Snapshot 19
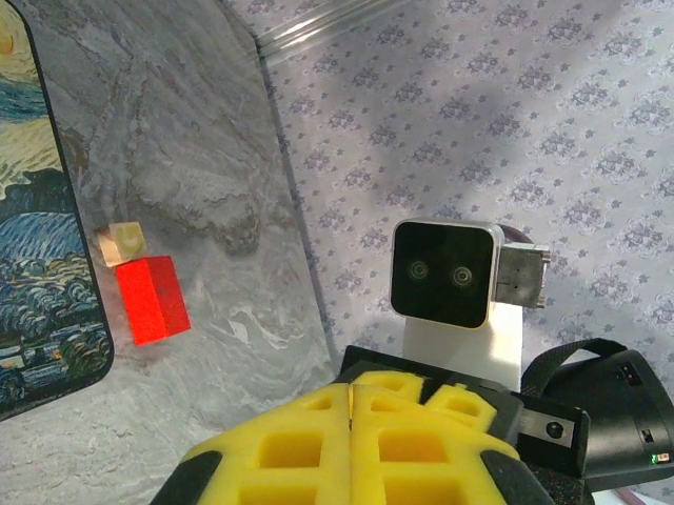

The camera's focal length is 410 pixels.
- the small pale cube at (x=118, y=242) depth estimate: 30cm.
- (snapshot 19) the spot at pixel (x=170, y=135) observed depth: 41cm.
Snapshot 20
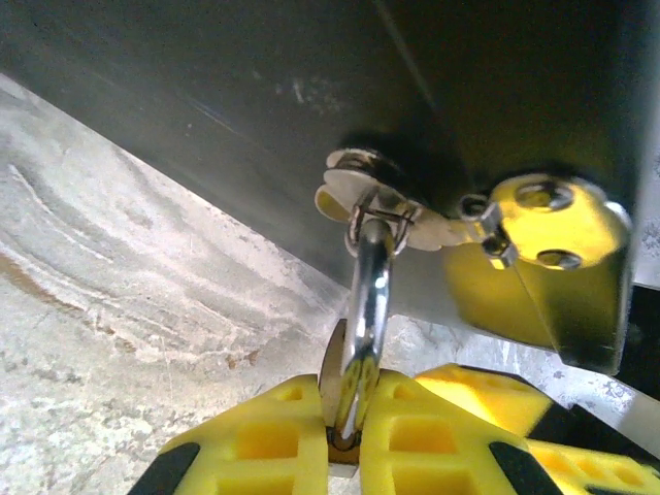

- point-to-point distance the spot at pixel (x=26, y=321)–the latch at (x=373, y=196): 7cm.
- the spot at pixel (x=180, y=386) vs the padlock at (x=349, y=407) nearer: The padlock at (x=349, y=407).
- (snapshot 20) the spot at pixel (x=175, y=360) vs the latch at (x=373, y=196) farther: The spot at pixel (x=175, y=360).
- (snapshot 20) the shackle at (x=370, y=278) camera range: 6cm.
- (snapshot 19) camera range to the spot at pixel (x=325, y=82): 78cm.
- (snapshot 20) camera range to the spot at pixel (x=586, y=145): 5cm.
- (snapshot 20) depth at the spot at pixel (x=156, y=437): 10cm.
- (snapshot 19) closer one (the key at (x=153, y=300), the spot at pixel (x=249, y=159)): The key at (x=153, y=300).
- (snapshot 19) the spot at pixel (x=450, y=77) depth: 71cm.
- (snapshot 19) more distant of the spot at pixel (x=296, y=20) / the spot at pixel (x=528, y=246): The spot at pixel (x=296, y=20).
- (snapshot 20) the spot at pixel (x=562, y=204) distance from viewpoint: 6cm.
